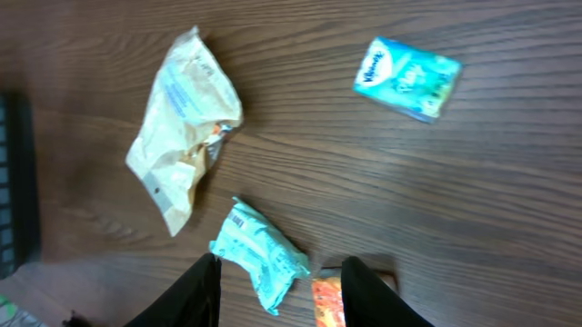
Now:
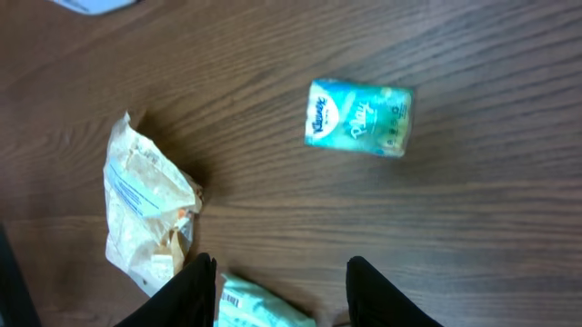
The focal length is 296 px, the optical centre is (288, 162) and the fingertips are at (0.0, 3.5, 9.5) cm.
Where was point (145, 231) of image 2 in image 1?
[179, 136]
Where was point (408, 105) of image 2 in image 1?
[455, 75]
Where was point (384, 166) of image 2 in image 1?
[414, 130]
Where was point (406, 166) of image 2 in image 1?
[434, 135]
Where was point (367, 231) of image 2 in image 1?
[381, 186]
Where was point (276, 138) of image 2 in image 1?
[323, 84]
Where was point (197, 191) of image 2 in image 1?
[241, 109]
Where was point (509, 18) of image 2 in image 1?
[565, 23]
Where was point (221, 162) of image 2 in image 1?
[265, 95]
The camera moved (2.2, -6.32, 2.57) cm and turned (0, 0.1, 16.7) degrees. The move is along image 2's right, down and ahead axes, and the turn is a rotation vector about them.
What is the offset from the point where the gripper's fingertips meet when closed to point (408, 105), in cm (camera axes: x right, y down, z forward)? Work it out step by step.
Same point in image 1: (455, 75)
Lens distortion: small
Corrected for the turn = (455, 75) rotated by (0, -0.1, -16.7) degrees = (422, 31)
Shift in y = 31 - 105 = -74 px
Pixels from centre = 31 - 162 = -131 px
Depth = (focal length * move down - pixels from centre * move ahead) / shift = (296 * (-6.32) - (-131) * 2.57) / (-74) = (-1870.72 - (-336.67)) / (-74) = -1534.05 / (-74) = 20.7 cm
Right of the camera = (x - centre x) * depth / focal length = (408 - 288) * 20.7 / 296 = 8.4 cm
Down from the camera = (y - centre y) * depth / focal length = (105 - 162) * 20.7 / 296 = -4.0 cm
Offset = (right, down, depth) - fingertips = (8.4, -4.0, 20.7) - (0.0, 3.5, 9.5) = (8.4, -7.5, 11.2) cm
If I closed now, would that point be between the fingertips? no
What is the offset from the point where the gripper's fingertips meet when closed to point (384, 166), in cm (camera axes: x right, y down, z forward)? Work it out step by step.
Same point in image 1: (414, 130)
Lens distortion: small
Corrected for the turn = (414, 130) rotated by (0, -0.1, -16.7) degrees = (399, 95)
Shift in y = 95 - 166 = -71 px
Pixels from centre = 95 - 162 = -67 px
Depth = (focal length * move down - pixels from centre * move ahead) / shift = (296 * (-6.32) - (-67) * 2.57) / (-71) = (-1870.72 - (-172.19)) / (-71) = -1698.53 / (-71) = 23.9 cm
Right of the camera = (x - centre x) * depth / focal length = (384 - 288) * 23.9 / 296 = 7.8 cm
Down from the camera = (y - centre y) * depth / focal length = (166 - 162) * 23.9 / 296 = 0.3 cm
Offset = (right, down, depth) - fingertips = (7.8, 0.3, 23.9) - (0.0, 3.5, 9.5) = (7.8, -3.2, 14.4) cm
If I closed now, would that point be between the fingertips? no
